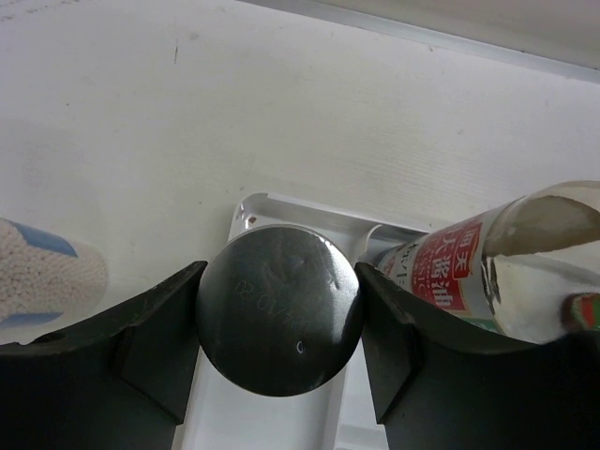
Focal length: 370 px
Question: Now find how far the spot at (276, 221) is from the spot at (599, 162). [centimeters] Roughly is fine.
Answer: about 30 cm

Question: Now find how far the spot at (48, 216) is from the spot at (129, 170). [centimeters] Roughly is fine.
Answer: about 7 cm

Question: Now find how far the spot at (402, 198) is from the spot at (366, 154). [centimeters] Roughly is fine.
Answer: about 5 cm

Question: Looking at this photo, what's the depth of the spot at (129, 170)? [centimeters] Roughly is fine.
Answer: about 29 cm

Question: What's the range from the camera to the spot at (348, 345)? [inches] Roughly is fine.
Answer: about 4 in

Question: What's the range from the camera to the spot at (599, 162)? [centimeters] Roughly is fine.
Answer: about 32 cm

